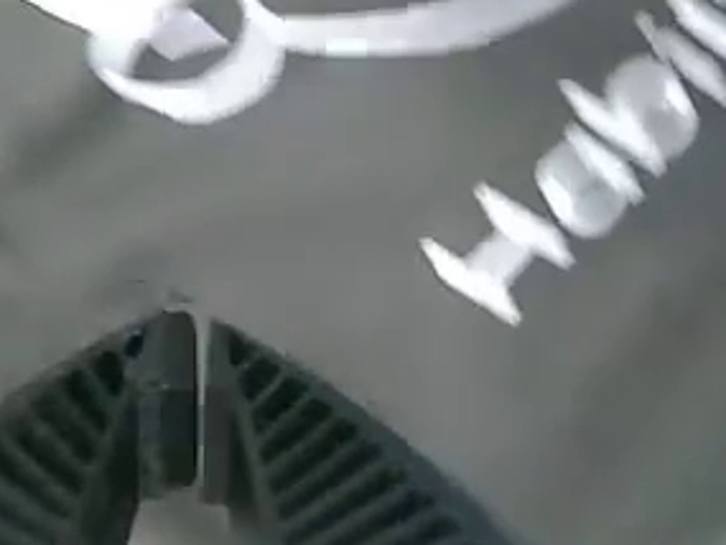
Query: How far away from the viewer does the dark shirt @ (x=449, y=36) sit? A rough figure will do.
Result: 7 inches
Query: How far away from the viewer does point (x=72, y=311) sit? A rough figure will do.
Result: 8 inches
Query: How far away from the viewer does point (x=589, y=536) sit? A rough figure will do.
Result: 9 inches
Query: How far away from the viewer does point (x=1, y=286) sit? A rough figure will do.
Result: 8 inches
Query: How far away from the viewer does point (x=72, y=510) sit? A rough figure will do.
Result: 4 inches
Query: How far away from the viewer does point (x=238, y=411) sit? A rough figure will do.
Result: 5 inches
